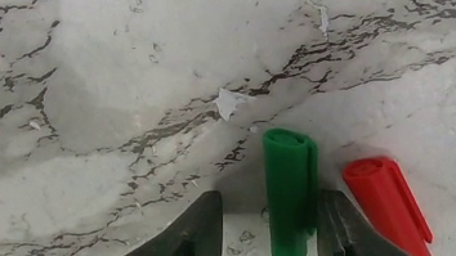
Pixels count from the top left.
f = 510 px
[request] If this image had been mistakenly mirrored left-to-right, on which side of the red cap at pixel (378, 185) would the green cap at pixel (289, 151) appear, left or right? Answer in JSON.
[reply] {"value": "right"}
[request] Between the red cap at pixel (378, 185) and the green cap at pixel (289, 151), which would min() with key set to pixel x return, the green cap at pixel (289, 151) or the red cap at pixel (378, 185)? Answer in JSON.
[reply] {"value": "the green cap"}
